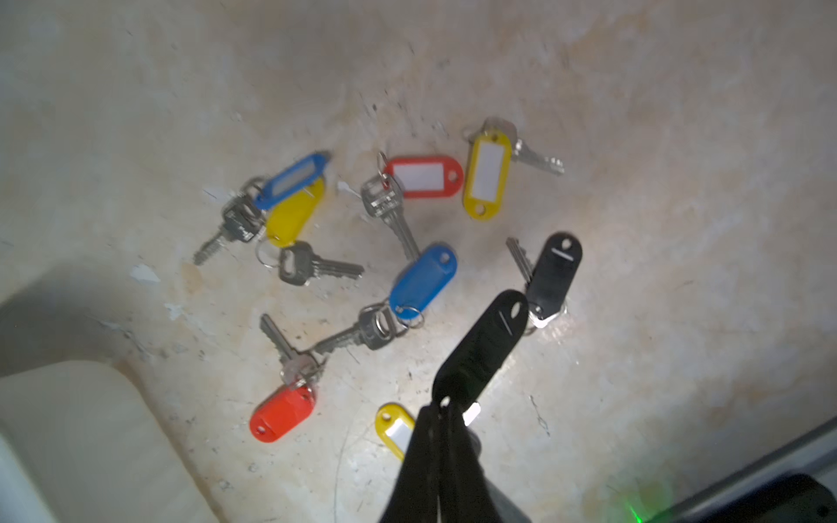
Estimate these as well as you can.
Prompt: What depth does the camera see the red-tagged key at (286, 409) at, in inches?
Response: Its depth is about 7.5in.

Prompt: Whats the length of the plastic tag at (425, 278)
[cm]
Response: I'd guess 5.0cm.

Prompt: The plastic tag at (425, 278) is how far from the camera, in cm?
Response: The plastic tag at (425, 278) sits about 17.8cm away.

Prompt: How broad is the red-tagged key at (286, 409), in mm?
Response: 24mm or so.

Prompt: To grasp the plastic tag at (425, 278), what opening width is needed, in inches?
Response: 0.9in or so.

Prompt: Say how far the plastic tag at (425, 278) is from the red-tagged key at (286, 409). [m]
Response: Best guess: 0.122m.

